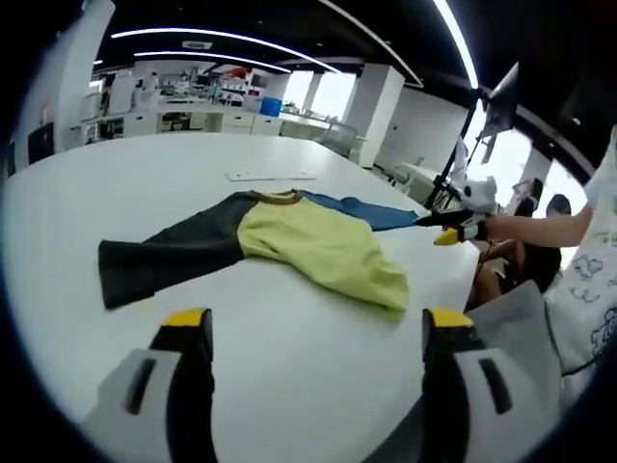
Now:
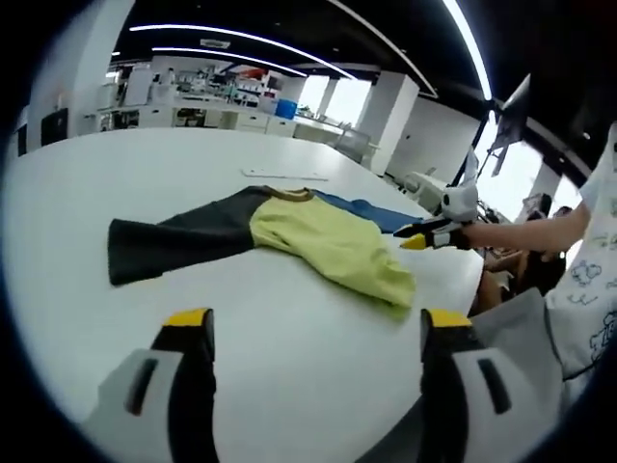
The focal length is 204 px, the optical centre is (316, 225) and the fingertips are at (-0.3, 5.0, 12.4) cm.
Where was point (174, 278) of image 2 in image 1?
[166, 296]
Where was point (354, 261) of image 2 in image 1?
[345, 265]
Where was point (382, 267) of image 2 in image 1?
[375, 270]
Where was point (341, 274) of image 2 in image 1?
[333, 279]
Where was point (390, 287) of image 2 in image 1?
[384, 290]
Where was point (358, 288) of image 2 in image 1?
[352, 293]
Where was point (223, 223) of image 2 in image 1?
[209, 234]
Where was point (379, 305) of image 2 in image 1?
[373, 309]
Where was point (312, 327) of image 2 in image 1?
[307, 336]
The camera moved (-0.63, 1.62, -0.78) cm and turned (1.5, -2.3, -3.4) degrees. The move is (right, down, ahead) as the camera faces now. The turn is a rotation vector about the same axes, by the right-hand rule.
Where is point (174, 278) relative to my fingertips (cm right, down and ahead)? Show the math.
Same point in image 1: (166, 296)
Lens distortion: too large to triangulate
Estimated depth ≈ 20.7 cm
Right of the camera ≈ -18.2 cm
Down from the camera ≈ 6.7 cm
Offset = (right, down, depth) − fingertips = (-18.2, 6.7, 20.7) − (-0.3, 5.0, 12.4) = (-17.9, 1.7, 8.3) cm
Is that point where the fingertips would close? no
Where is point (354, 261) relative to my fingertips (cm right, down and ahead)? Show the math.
Same point in image 1: (345, 265)
Lens distortion: small
With the camera's turn undone = (345, 265) rotated by (-1.5, 2.3, 3.4) degrees = (351, 273)
Parallax in y = 273 − 261 = 12 px
Pixels from centre = 273 − 225 = 48 px
Depth = (focal length × move down − pixels from centre × move ahead) / parallax = (204 × 1.62 − 48 × (-0.78)) / 12 = (330.48 − (-37.44)) / 12 = 367.92 / 12 = 30.7 cm
Right of the camera ≈ 5.9 cm
Down from the camera ≈ 5.6 cm
Offset = (right, down, depth) − fingertips = (5.9, 5.6, 30.7) − (-0.3, 5.0, 12.4) = (6.2, 0.6, 18.3) cm
Is that point where the fingertips would close? no
